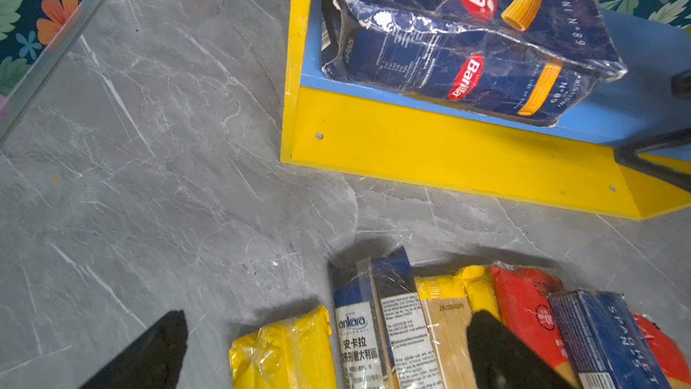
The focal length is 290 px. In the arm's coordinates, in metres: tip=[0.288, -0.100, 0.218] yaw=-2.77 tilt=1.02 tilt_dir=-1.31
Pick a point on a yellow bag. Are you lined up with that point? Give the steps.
Yellow bag: at (282, 358)
Going straight down, the gripper lands at: (286, 343)
Gap right in the image ≈ -0.003 m
Gap up in the image ≈ -0.010 m
Image right, in the arm's axes = (cos(yaw), sin(yaw)) = (cos(-2.77), sin(-2.77)) = (-0.932, -0.363)
Image up, in the arm's axes = (-sin(yaw), cos(yaw)) = (0.363, -0.932)
Move = gap right * image right + gap up * image up = -0.003 * (-0.932, -0.363) + (-0.010) * (0.363, -0.932) = (-0.001, 0.010) m
Goal = tip + move = (0.288, -0.100) + (-0.001, 0.010) = (0.287, -0.090) m
Length of the move = sqrt((-0.001)^2 + 0.010^2) = 0.010 m
Lined up (within 0.02 m)? 0.010 < 0.02, so yes
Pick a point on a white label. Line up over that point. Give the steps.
White label: at (408, 336)
Going straight down, the gripper lands at: (286, 343)
Gap right in the image ≈ 0.105 m
Gap up in the image ≈ 0.004 m
Image right, in the arm's axes = (cos(yaw), sin(yaw)) = (cos(-2.77), sin(-2.77)) = (-0.932, -0.363)
Image up, in the arm's axes = (-sin(yaw), cos(yaw)) = (0.363, -0.932)
Move = gap right * image right + gap up * image up = 0.105 * (-0.932, -0.363) + 0.004 * (0.363, -0.932) = (-0.096, -0.042) m
Goal = tip + move = (0.288, -0.100) + (-0.096, -0.042) = (0.192, -0.142) m
Length of the move = sqrt((-0.096)^2 + (-0.042)^2) = 0.105 m
Lined up already (within 0.02 m)? 0.105 >= 0.02, so no
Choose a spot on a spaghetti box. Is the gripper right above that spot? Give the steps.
Spaghetti box: at (622, 378)
Going straight down, the gripper lands at: (286, 343)
Gap right in the image ≈ 0.265 m
Gap up in the image ≈ -0.024 m
Image right, in the arm's axes = (cos(yaw), sin(yaw)) = (cos(-2.77), sin(-2.77)) = (-0.932, -0.363)
Image up, in the arm's axes = (-sin(yaw), cos(yaw)) = (0.363, -0.932)
Move = gap right * image right + gap up * image up = 0.265 * (-0.932, -0.363) + (-0.024) * (0.363, -0.932) = (-0.256, -0.074) m
Goal = tip + move = (0.288, -0.100) + (-0.256, -0.074) = (0.032, -0.174) m
Length of the move = sqrt((-0.256)^2 + (-0.074)^2) = 0.266 m
Lined up (within 0.02 m)? 0.266 >= 0.02, so no
